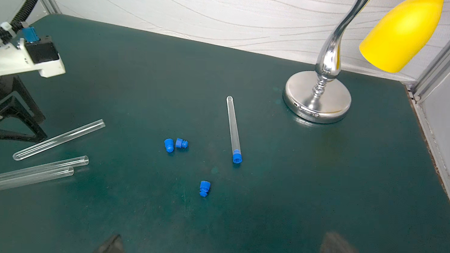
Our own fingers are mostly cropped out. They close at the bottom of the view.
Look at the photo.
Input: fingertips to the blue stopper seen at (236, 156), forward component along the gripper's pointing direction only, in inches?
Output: In the gripper's forward direction, the gap from the tips to the blue stopper seen at (236, 156) measures 9.6 inches.
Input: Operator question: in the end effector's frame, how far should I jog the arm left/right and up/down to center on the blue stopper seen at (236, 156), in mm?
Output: To line the gripper up with the blue stopper seen at (236, 156) in its own frame, it should move 24 millimetres right and 114 millimetres down.
